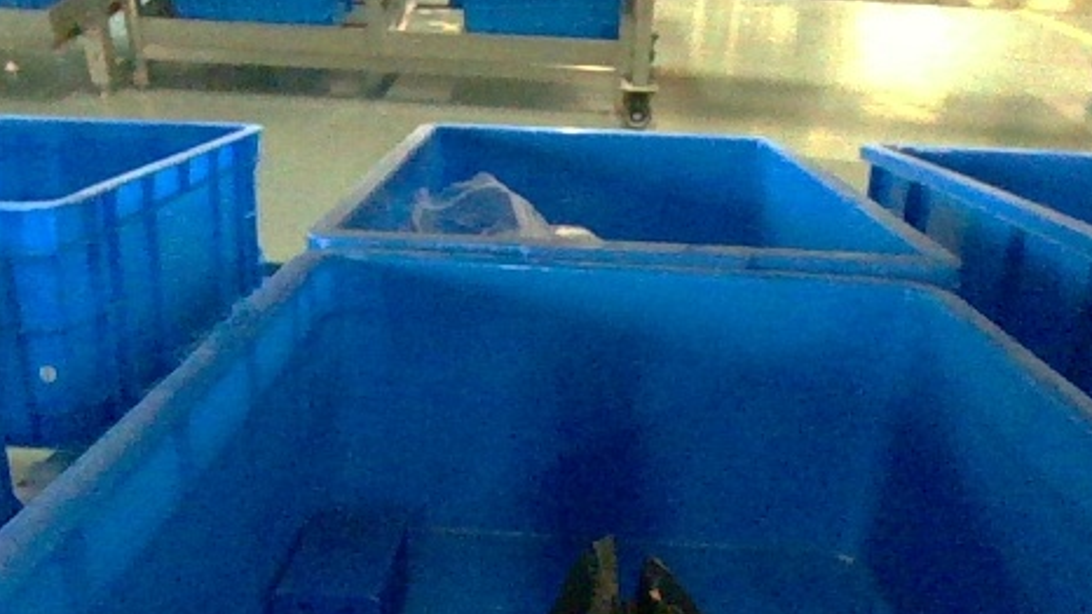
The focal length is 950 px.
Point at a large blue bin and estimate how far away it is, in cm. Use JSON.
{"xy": [739, 200], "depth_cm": 91.9}
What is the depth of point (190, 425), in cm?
30.7
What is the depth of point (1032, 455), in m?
0.348
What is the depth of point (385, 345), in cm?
49.0
